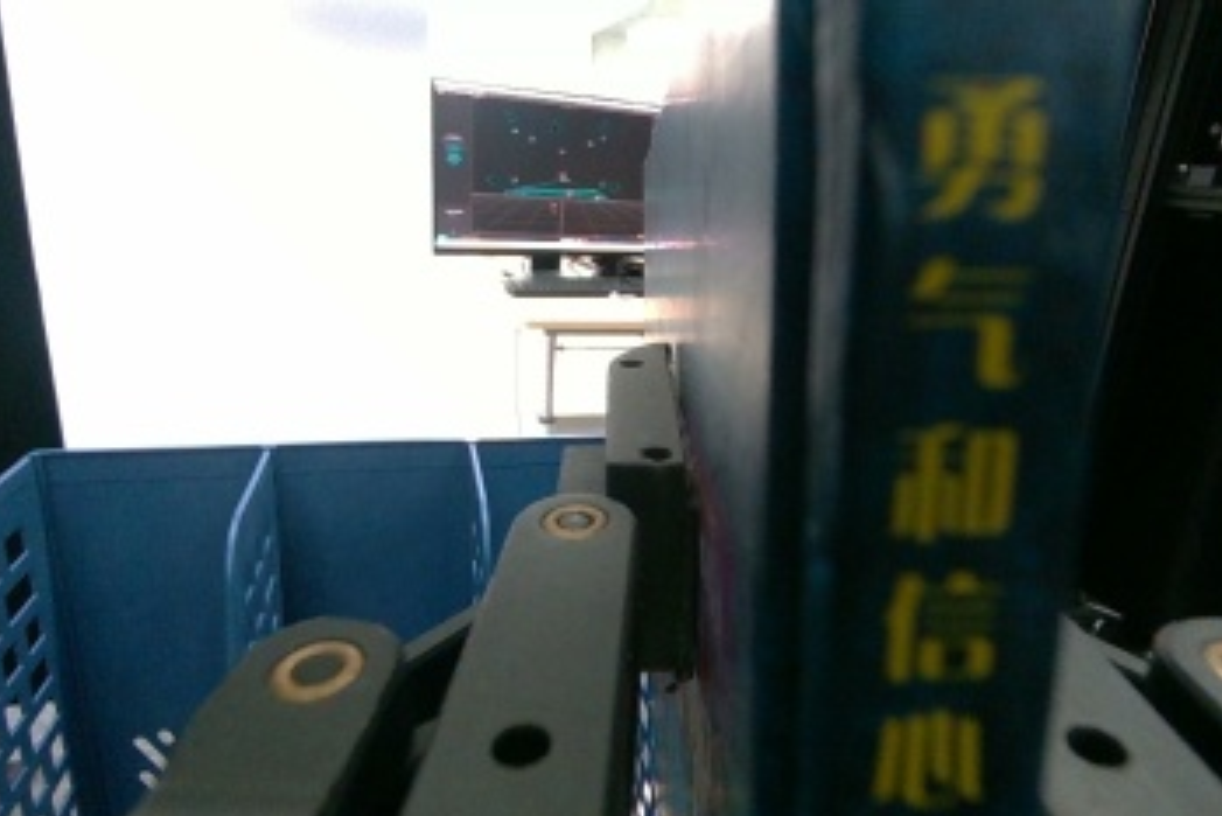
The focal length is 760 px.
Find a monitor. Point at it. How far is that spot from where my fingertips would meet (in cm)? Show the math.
Where the fingertips would meet: pixel (691, 387), depth ≈ 10.8 cm
Monitor: pixel (537, 152), depth ≈ 169.9 cm
Ahead = object depth − fingertip depth = 169.9 − 10.8 = 159.1 cm
Right of the fingertips ≈ -27.5 cm
Down from the fingertips ≈ -59.7 cm
Distance = √(ahead² + right² + down²) = √(159.1² + (-27.5)² + (-59.7)²) = 172.1 cm
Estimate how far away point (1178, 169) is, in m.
1.301
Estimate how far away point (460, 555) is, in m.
0.351
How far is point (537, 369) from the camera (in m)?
1.867
